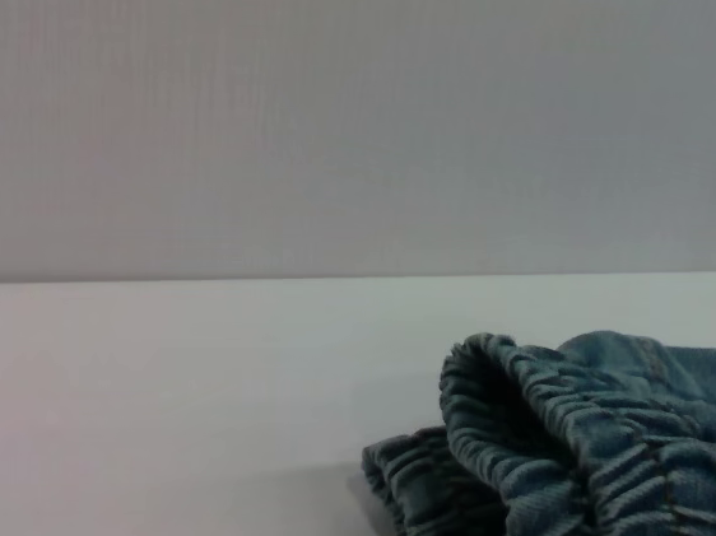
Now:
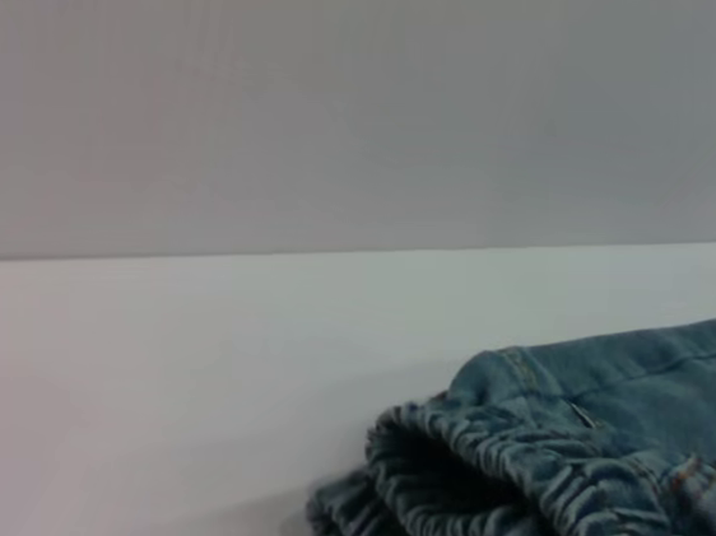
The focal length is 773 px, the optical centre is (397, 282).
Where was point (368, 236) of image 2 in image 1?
[568, 254]
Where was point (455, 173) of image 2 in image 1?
[658, 187]
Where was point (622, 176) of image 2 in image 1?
out of view
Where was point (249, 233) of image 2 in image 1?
[453, 251]
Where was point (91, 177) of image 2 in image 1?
[316, 199]
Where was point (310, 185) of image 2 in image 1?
[511, 202]
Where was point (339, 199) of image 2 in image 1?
[539, 216]
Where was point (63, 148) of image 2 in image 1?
[294, 172]
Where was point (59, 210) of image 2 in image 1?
[289, 230]
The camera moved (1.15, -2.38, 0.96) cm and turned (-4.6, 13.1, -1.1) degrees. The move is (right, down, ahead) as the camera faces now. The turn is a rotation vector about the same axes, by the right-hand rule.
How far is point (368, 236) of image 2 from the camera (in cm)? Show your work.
Match in image 1: (568, 254)
Lens distortion: small
With the camera's turn undone = (568, 254) rotated by (4.6, -13.1, 1.1) degrees = (390, 194)
Shift in y = 194 − 236 = -42 px
Pixels from centre = 194 − 282 = -88 px
Depth = (focal length × move down − pixels from centre × move ahead) ÷ shift = (773 × (-2.38) − (-88) × 0.96) ÷ (-42) = (-1839.74 − (-84.48)) ÷ (-42) = -1755.26 ÷ (-42) = 41.8 cm
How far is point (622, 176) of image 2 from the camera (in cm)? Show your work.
Match in image 1: out of view, so can't triangulate
Depth by eye ≈ 51.5 cm
